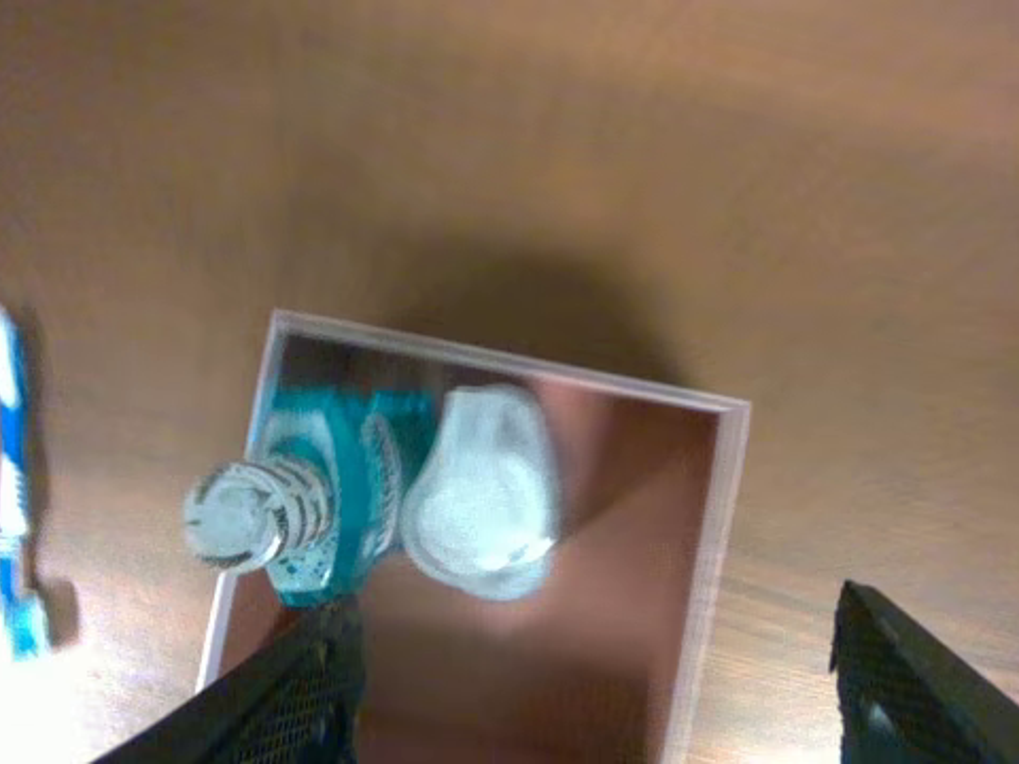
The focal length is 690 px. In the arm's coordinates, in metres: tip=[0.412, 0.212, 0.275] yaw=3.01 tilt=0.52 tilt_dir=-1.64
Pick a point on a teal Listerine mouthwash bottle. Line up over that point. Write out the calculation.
Teal Listerine mouthwash bottle: at (289, 512)
Spot straight below the gripper: (594, 494)
Gap right in the image ≈ -0.084 m
Gap up in the image ≈ 0.006 m (measured parallel to the ground, though from here the point appears below the landing spot)
Image right, in the arm's axes = (cos(yaw), sin(yaw)) = (cos(3.01), sin(3.01)) = (-0.991, 0.131)
Image up, in the arm's axes = (-sin(yaw), cos(yaw)) = (-0.131, -0.991)
Move = gap right · image right + gap up · image up = -0.084 · (-0.991, 0.131) + 0.006 · (-0.131, -0.991) = (0.082, -0.017) m
Target = tip + move = (0.412, 0.212) + (0.082, -0.017) = (0.494, 0.195) m
Distance to move = √(0.082² + (-0.017)²) = 0.084 m
Lined up before the move (within 0.02 m)? 0.084 ≥ 0.02, so no
